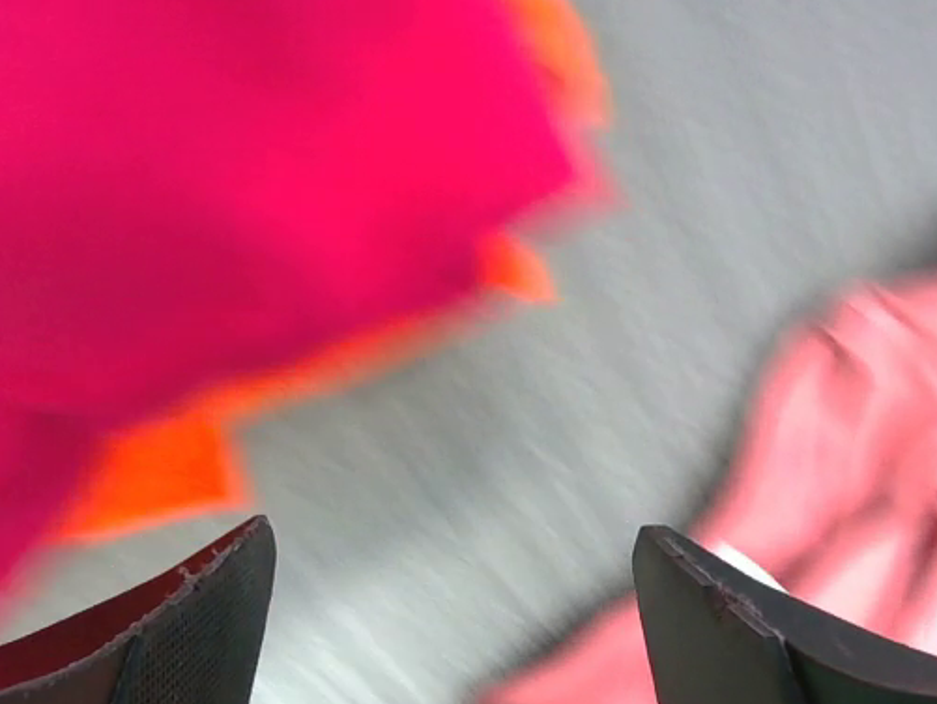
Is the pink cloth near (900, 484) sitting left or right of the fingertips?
I'm going with right.
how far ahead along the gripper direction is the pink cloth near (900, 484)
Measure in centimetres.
9.2 cm forward.
